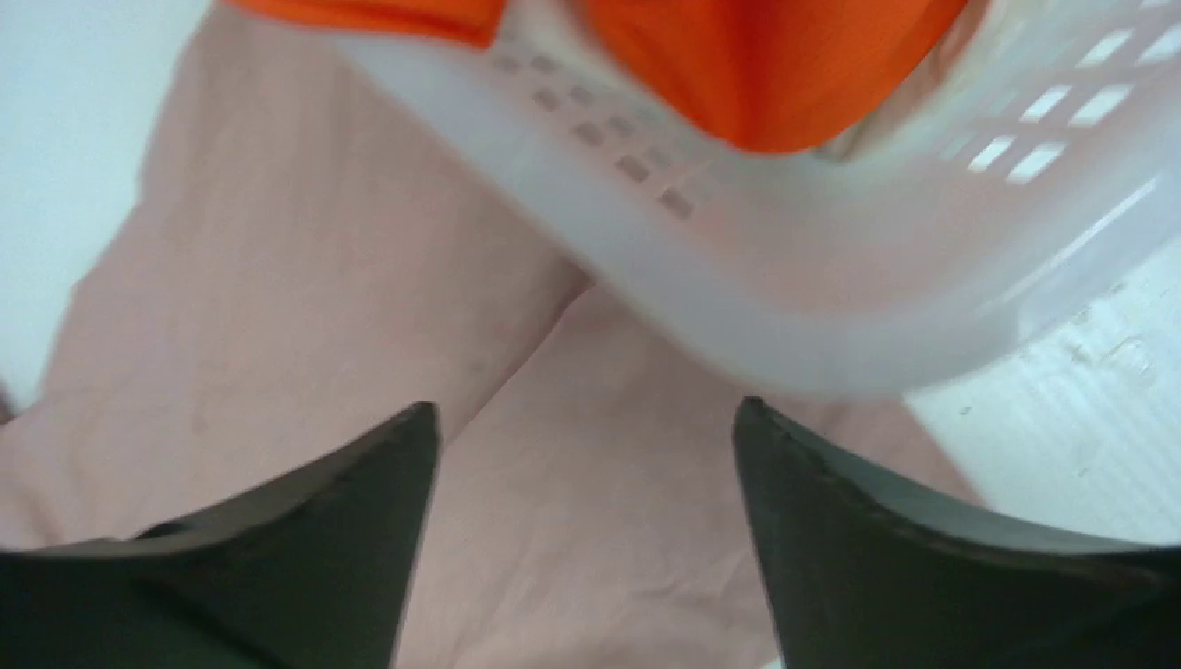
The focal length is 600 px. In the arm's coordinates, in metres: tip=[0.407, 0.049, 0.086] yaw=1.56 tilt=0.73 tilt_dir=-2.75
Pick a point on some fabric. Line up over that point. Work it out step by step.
Fabric: pixel (322, 286)
Spot straight below the gripper: (647, 346)
Offset right in the image ≈ -0.137 m
Offset up in the image ≈ 0.016 m
Image right, in the arm's axes = (cos(yaw), sin(yaw)) = (cos(1.56), sin(1.56)) = (0.011, 1.000)
Image up, in the arm's axes = (-sin(yaw), cos(yaw)) = (-1.000, 0.011)
Move = offset right × image right + offset up × image up = -0.137 × (0.011, 1.000) + 0.016 × (-1.000, 0.011) = (-0.018, -0.137) m
Target = tip + move = (0.407, 0.049) + (-0.018, -0.137) = (0.389, -0.088) m
Distance to move = √((-0.018)² + (-0.137)²) = 0.138 m
Lined up to begin with (within 0.02 m)? 0.138 ≥ 0.02, so no
